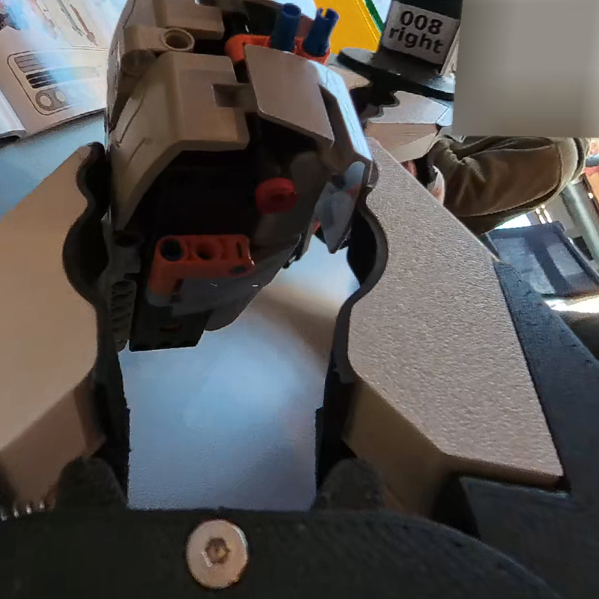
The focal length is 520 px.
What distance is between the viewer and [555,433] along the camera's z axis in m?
0.07

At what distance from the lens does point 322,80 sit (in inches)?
4.07

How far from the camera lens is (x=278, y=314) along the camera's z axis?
320mm

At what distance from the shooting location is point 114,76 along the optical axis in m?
0.11

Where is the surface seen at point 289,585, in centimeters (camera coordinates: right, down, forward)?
(-0.2, 2.5, 5.5)

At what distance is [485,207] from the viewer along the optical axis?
1.32m

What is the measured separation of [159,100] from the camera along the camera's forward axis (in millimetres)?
93

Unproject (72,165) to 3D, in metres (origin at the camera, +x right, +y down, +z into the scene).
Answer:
(-0.051, -0.031, 0.109)

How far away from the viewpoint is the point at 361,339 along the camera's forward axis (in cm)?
8.1

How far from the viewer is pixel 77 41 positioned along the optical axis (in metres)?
0.20

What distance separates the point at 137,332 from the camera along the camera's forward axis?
5.64 inches

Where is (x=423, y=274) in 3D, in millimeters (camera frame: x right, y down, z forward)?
(20, -6, 92)
